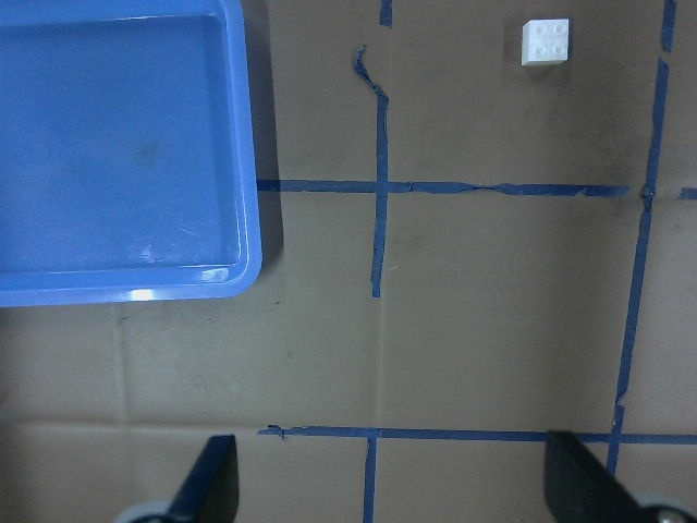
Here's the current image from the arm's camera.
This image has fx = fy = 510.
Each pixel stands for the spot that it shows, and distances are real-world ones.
line length the spot at pixel (131, 490) to the spot at pixel (188, 375)	14.4cm
lens-to-spot at pixel (100, 239) distance	46.7cm
lens-to-spot at pixel (674, 498) distance	50.8cm
real distance the spot at pixel (674, 498) to the spot at pixel (671, 295)	21.3cm
estimated depth of the spot at pixel (359, 107)	44.2cm
